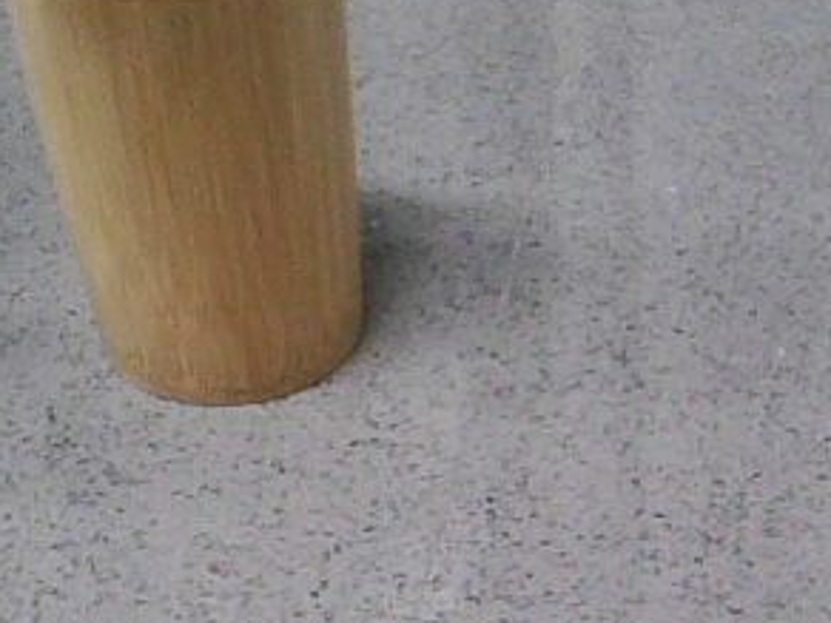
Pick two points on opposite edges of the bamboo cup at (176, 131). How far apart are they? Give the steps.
Real size ≈ 7.8 cm
Edges: (51, 164), (349, 87)
Size in pixels = √((349 − 51)² + (164 − 87)²) = 308 px
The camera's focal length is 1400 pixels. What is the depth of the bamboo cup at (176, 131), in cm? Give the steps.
Depth = focal length × real size / size in pixels = 1400 × 7.8 / 308 = 35.5 cm
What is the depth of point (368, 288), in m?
0.46
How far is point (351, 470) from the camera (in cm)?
39.8
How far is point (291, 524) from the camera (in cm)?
38.2
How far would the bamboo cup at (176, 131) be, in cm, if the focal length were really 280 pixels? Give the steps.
Depth = focal length × real size / size in pixels = 280 × 7.8 / 308 = 7.1 cm
